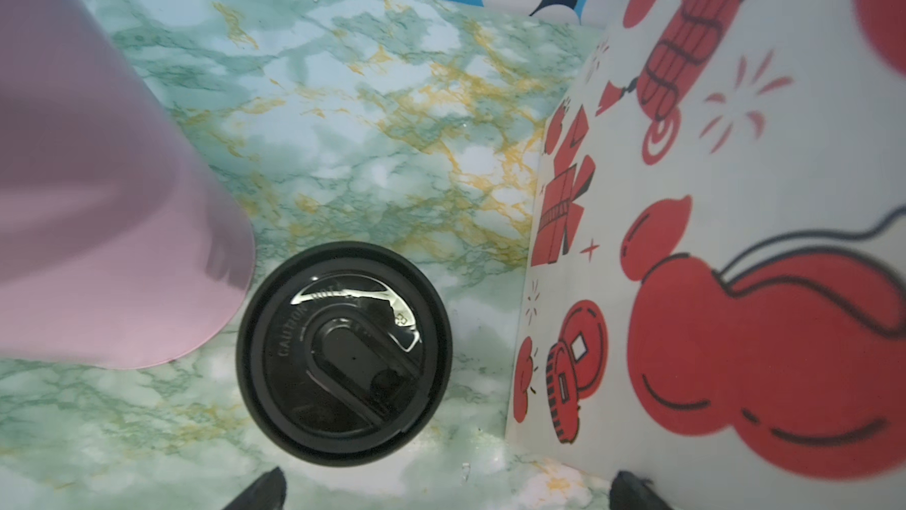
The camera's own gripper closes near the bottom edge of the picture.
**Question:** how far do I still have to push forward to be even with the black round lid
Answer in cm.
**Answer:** 5.6

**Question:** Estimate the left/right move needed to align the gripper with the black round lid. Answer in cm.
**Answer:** 3.9 to the left

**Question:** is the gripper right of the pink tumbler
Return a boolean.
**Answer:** true

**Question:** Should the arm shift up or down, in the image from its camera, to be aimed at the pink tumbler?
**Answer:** up

